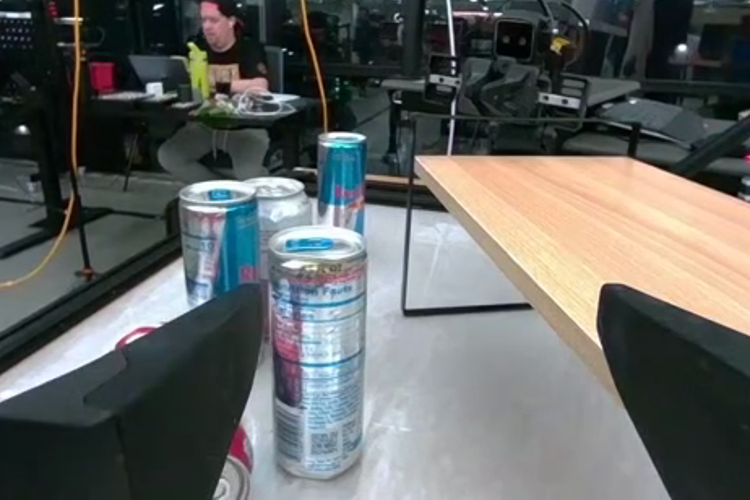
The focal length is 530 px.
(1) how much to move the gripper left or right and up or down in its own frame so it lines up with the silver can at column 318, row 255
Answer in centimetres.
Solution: left by 4.1 centimetres and down by 5.6 centimetres
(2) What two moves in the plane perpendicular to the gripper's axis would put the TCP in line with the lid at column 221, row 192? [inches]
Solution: left by 4.7 inches and down by 2.1 inches
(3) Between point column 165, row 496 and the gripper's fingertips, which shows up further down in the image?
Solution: point column 165, row 496
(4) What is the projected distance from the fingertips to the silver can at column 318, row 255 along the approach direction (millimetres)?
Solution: 146 millimetres
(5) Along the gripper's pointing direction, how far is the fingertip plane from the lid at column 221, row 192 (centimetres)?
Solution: 24.6 centimetres
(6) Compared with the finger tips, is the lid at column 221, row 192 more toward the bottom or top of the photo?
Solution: top
